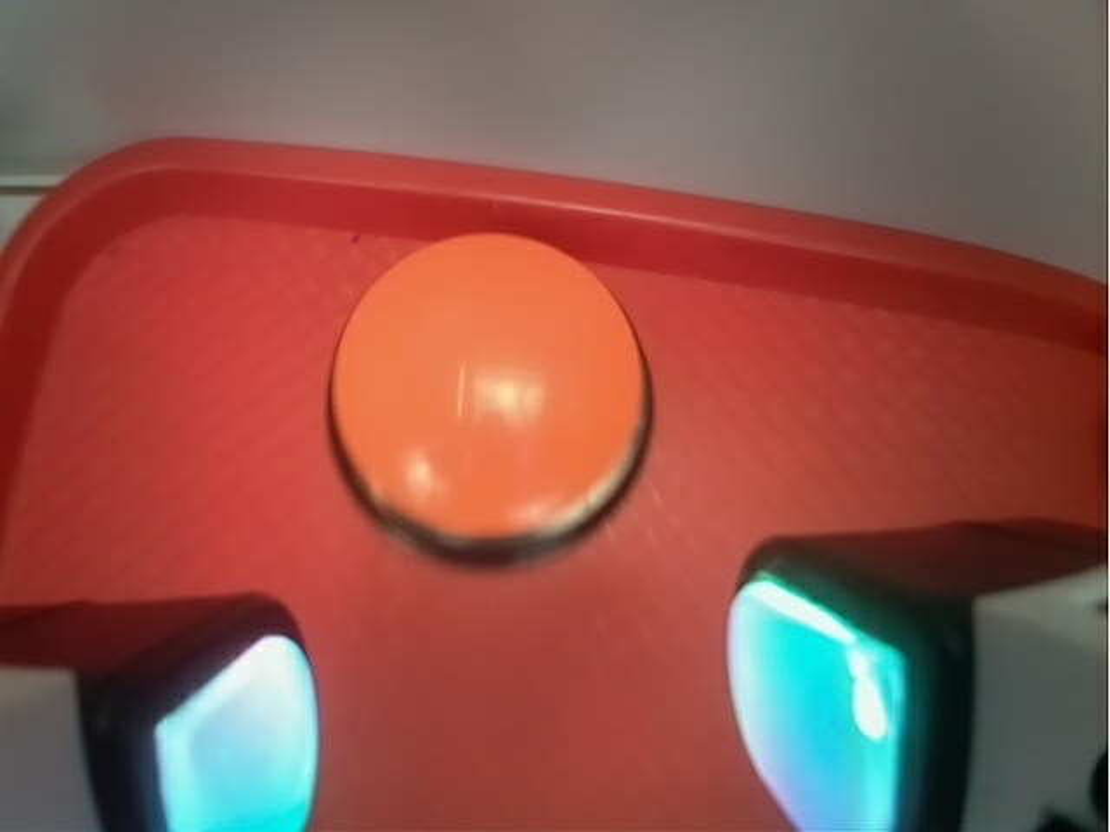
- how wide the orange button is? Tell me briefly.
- Width-wise, the orange button comes in at 7.2 centimetres.
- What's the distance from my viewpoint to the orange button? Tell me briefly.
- The depth of the orange button is 12.7 centimetres.
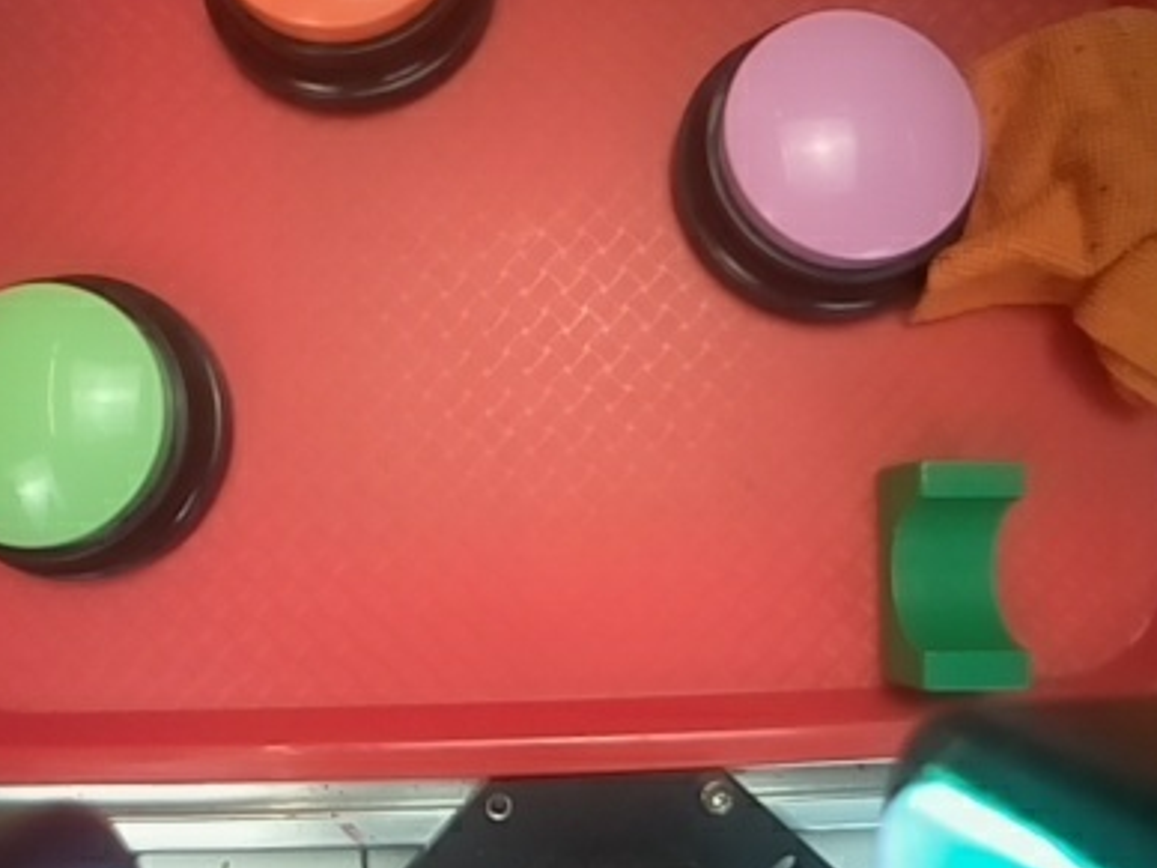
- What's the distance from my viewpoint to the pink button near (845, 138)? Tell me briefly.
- The depth of the pink button near (845, 138) is 25.5 centimetres.
